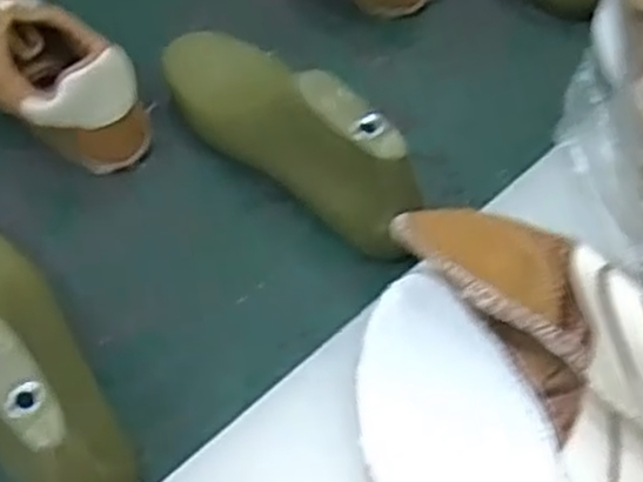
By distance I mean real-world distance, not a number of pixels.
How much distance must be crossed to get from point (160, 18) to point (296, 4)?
0.128m

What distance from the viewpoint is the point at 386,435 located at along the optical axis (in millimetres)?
396

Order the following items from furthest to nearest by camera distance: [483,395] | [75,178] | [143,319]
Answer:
[75,178] → [143,319] → [483,395]

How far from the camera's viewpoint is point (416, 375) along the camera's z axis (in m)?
0.404

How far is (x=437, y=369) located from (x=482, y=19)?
0.347 m

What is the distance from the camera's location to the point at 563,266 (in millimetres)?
354

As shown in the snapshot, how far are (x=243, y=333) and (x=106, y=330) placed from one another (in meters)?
0.080

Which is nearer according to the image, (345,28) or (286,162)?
(286,162)

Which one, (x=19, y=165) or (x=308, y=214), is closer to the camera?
(x=308, y=214)

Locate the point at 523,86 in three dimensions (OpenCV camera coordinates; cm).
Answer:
(13.7, -10.5, 61.0)

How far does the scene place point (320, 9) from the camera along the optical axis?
69.1 cm

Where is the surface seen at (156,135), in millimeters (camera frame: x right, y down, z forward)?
(-113, -72, 622)

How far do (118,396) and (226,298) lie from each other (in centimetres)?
8.6

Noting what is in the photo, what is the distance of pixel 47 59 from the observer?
0.622 m

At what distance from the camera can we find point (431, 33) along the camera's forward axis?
661mm

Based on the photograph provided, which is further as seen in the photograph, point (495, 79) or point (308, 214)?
point (495, 79)

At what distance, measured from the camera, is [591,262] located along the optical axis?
13.69 inches

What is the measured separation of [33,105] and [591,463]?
1.359 feet

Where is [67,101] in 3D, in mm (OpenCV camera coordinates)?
(-159, -87, 568)

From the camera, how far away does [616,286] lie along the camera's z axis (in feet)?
1.108

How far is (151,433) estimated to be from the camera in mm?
479

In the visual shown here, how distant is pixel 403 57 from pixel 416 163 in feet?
0.327

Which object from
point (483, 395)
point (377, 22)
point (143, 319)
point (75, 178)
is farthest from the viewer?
point (377, 22)
